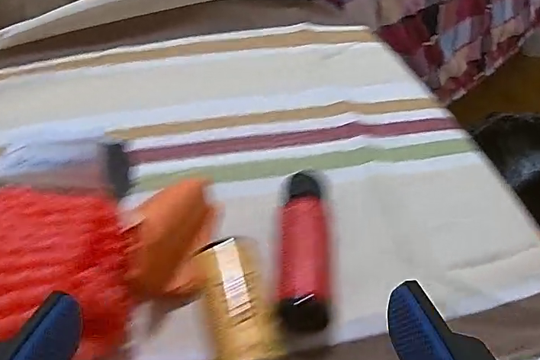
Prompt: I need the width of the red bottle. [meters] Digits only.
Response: 0.019

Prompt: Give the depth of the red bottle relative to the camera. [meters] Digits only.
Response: 0.169

